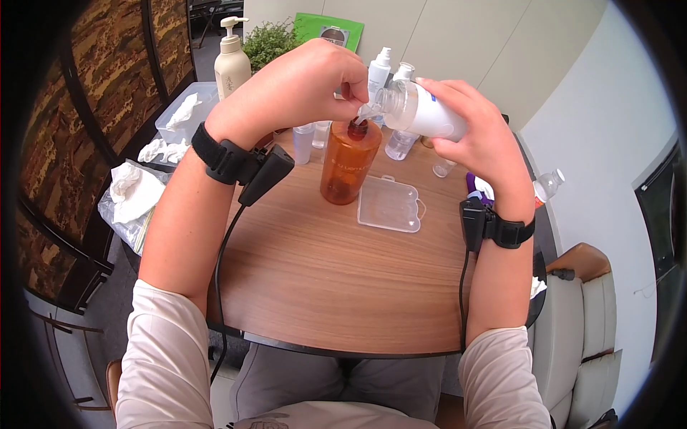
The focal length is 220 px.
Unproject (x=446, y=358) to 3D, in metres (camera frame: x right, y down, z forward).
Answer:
(0.229, 0.352, 0.421)

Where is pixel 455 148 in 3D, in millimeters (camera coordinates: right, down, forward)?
(120, -76, 229)

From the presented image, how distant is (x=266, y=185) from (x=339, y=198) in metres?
0.168

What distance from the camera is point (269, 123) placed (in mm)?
164

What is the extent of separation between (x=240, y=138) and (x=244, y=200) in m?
0.081

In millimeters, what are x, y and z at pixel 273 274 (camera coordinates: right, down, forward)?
(-114, 87, 296)

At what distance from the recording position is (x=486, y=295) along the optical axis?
260mm

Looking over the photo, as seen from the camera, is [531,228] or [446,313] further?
[446,313]

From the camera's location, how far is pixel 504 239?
0.716 feet

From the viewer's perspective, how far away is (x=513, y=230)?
206mm

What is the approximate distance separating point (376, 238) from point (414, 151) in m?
0.252

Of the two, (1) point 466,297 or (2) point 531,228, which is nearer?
(2) point 531,228

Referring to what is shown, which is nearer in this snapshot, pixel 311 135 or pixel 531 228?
pixel 531 228

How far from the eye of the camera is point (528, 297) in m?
0.231

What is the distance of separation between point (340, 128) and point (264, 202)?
18.2 cm

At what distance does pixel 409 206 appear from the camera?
392 millimetres

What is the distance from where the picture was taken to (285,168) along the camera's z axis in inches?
8.36

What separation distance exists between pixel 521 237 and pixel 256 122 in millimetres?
300

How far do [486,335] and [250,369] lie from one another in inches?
16.77

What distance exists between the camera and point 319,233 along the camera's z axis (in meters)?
0.343

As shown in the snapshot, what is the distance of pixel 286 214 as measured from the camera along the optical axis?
13.65 inches
